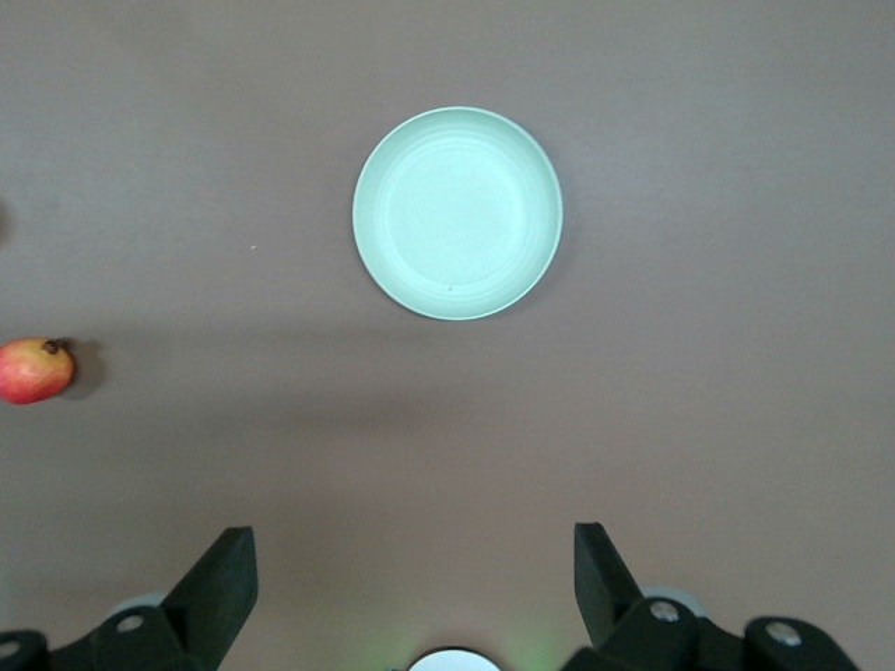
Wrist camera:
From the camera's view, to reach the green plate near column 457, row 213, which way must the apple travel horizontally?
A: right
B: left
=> A
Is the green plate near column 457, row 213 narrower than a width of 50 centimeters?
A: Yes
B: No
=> A
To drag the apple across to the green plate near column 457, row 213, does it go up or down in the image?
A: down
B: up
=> B
